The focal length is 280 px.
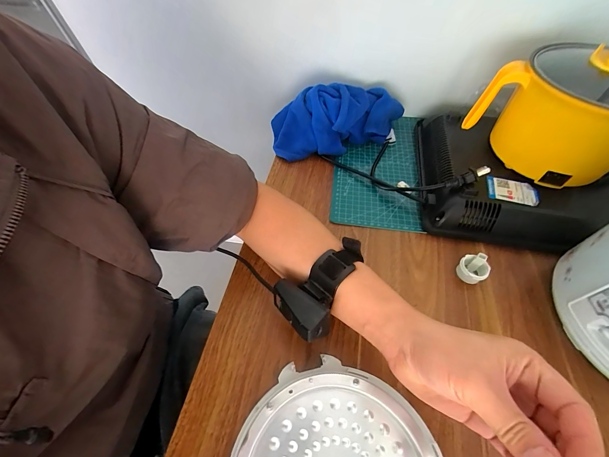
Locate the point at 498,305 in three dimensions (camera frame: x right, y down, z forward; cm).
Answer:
(24.8, 9.9, 36.2)

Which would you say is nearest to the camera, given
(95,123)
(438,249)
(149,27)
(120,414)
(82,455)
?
(95,123)

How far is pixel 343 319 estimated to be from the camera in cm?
29.3

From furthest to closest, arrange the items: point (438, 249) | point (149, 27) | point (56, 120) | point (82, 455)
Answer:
point (149, 27) > point (438, 249) > point (82, 455) > point (56, 120)

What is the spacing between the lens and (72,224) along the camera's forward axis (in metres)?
0.193

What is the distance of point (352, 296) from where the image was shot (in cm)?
27.8

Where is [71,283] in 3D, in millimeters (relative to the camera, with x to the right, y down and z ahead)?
(-177, 41, 214)

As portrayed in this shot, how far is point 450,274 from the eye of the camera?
0.386 m

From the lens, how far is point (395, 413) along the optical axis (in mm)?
275

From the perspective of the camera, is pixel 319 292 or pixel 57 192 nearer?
pixel 57 192

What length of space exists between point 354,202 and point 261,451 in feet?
1.111

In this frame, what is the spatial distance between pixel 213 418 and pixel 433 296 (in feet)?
0.954

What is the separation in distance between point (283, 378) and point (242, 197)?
0.661 ft

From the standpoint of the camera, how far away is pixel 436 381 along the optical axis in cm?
20.9

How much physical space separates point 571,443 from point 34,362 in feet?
1.167

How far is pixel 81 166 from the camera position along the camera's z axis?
0.643ft

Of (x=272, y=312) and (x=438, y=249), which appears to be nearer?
(x=272, y=312)

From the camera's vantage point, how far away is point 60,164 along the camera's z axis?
0.617ft

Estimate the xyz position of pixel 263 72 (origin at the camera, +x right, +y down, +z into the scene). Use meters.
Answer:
(-0.127, -0.477, 0.862)

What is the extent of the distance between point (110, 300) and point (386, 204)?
380 mm

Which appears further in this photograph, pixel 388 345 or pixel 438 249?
pixel 438 249

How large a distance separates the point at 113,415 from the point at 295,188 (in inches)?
14.34

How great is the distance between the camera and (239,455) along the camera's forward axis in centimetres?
25.3
